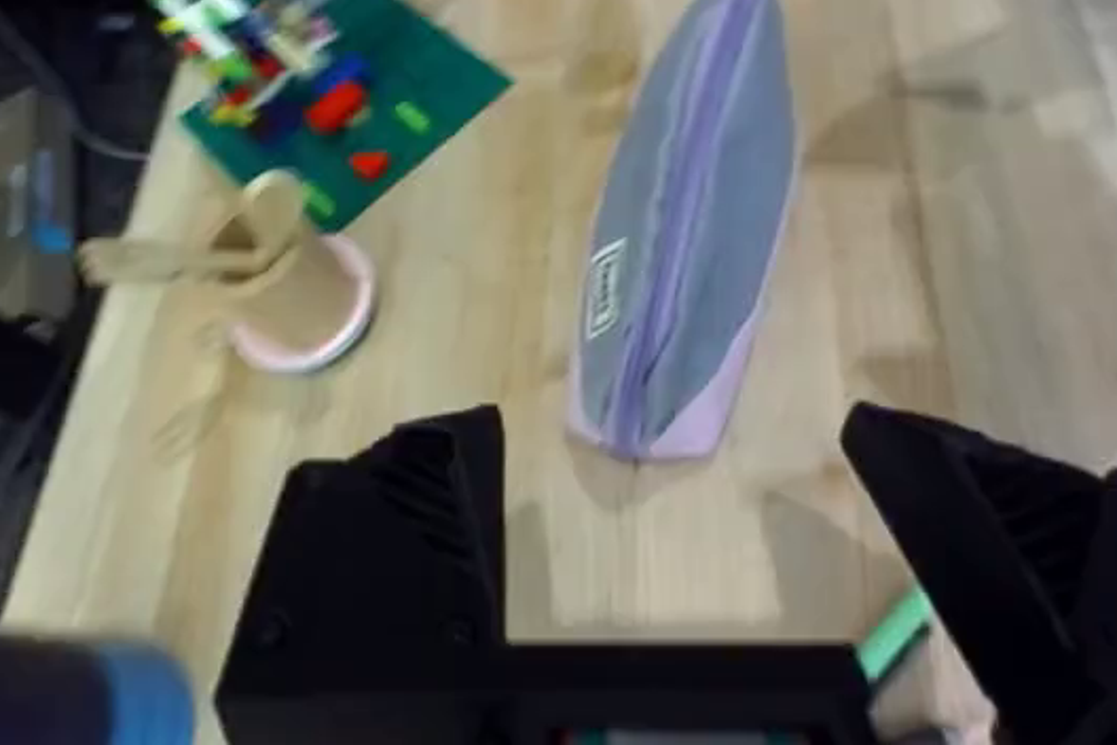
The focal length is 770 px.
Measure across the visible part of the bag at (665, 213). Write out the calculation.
True size ≈ 8.2 cm
Endpoints: (601, 197), (778, 241)
Size in the image = √((778 − 601)² + (241 − 197)²) = 182 px
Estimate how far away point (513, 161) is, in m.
0.439
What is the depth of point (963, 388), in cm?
33.5
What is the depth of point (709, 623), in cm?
31.8
